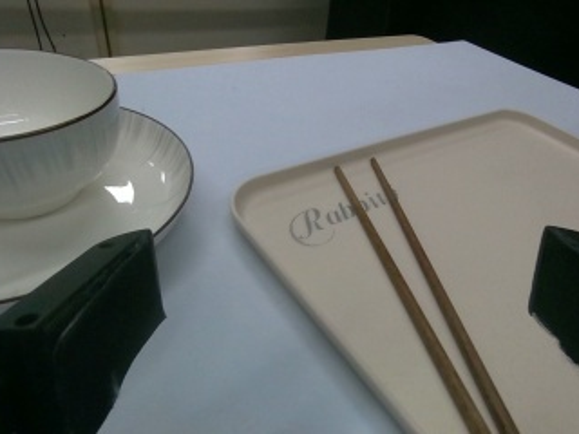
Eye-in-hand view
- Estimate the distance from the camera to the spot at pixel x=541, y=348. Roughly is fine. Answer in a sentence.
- From where the picture was taken, the spot at pixel x=541, y=348 is about 0.21 meters away.
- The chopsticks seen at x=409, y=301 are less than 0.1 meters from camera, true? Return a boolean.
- False
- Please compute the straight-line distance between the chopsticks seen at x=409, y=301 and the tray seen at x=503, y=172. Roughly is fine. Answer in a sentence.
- The chopsticks seen at x=409, y=301 and the tray seen at x=503, y=172 sit about 0.20 meters from each other.
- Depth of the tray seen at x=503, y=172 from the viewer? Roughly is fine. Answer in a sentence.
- From the viewpoint of this photo, the tray seen at x=503, y=172 is 0.34 meters away.
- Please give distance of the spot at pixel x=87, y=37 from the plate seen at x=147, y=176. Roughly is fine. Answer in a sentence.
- The direct distance between the spot at pixel x=87, y=37 and the plate seen at x=147, y=176 works out to 1.36 meters.
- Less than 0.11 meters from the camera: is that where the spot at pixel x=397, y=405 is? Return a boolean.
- False
